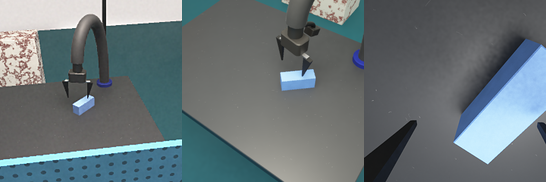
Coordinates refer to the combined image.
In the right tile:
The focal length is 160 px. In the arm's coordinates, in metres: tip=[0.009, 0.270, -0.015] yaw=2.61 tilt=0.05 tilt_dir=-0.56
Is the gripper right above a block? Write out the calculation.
Block: at (513, 100)
Spot straight below the gripper: (480, 90)
Error right in the image ≈ 0.028 m
Error up in the image ≈ 0.013 m (as if seen from straight overhead; perspective puts the point's pixel below the landing spot)
Image right, in the arm's axes = (cos(yaw), sin(yaw)) = (cos(2.61), sin(2.61)) = (-0.862, 0.507)
Image up, in the arm's axes = (-sin(yaw), cos(yaw)) = (-0.507, -0.862)
Move = error right × image right + error up × image up = 0.028 × (-0.862, 0.507) + 0.013 × (-0.507, -0.862) = (-0.031, 0.003) m
New position = tip + move = (0.009, 0.270) + (-0.031, 0.003) = (-0.022, 0.273) m
Distance to move = √((-0.031)² + 0.003²) = 0.031 m
Lined up (within 0.02 m)? 0.031 ≥ 0.02, so no
